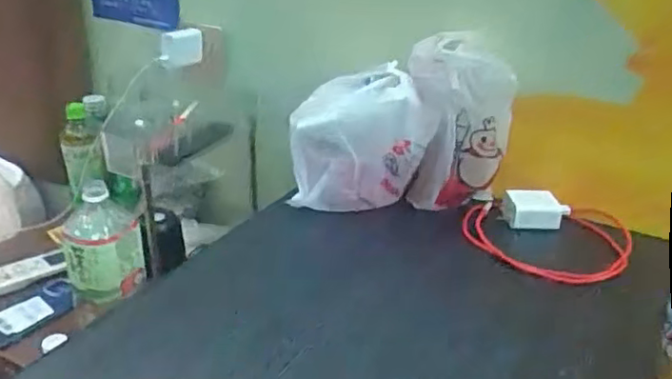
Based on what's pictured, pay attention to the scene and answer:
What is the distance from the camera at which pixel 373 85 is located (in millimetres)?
754

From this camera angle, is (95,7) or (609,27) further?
(95,7)

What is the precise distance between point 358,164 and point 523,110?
0.691ft

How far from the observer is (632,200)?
0.742 metres

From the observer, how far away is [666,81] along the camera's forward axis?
2.242 feet

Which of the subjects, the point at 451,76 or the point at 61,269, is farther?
the point at 61,269

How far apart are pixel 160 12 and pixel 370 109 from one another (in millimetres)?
491

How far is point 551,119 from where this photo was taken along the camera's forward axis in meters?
0.744

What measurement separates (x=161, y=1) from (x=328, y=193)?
47.8cm

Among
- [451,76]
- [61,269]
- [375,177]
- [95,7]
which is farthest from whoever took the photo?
[95,7]

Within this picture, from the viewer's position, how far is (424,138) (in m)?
0.719

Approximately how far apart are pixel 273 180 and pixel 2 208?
1.490 ft

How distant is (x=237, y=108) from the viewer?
3.226 ft

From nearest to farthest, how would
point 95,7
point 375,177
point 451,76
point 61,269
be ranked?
point 451,76
point 375,177
point 61,269
point 95,7

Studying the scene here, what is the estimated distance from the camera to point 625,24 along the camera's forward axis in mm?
716

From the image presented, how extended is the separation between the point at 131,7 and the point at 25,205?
1.253ft

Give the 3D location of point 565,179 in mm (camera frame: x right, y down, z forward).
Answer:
(284, -12, 765)

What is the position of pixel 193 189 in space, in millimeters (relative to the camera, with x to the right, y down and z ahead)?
(-237, -1, 1033)

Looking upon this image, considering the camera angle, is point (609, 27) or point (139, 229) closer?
point (609, 27)

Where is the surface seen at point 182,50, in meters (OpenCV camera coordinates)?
(-0.236, -0.212, 0.951)

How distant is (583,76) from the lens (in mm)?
789

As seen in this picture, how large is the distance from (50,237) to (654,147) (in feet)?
2.933

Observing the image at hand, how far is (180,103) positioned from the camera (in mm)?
1008
